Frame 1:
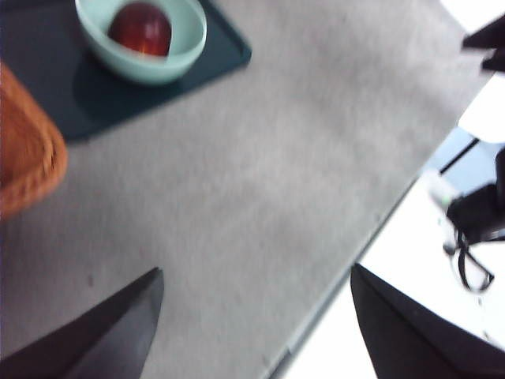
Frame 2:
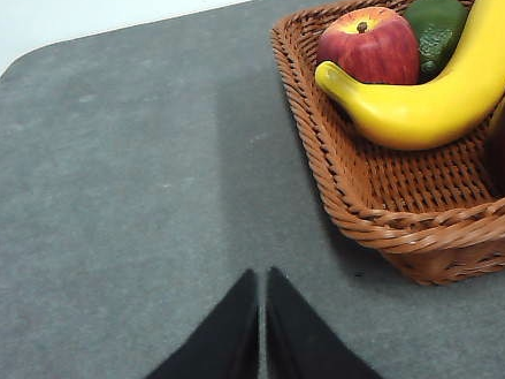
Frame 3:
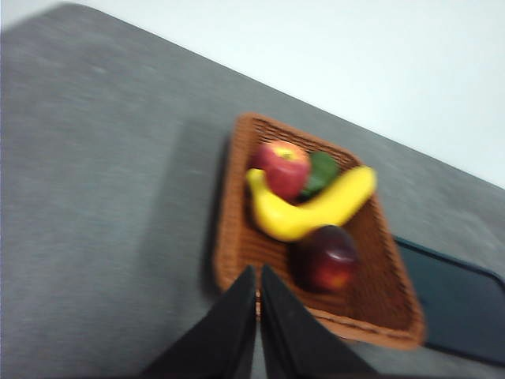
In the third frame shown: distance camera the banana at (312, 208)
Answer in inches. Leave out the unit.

15.4

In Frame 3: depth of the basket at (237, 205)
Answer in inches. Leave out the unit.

12.8

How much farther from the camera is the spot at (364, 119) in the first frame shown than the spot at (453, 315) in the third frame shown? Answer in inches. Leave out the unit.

2.9

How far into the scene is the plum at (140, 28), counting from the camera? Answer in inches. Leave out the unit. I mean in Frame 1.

13.6

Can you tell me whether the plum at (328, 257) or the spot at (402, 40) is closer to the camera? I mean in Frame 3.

plum at (328, 257)

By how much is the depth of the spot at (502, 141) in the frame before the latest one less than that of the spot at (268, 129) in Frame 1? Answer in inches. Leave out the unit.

6.4

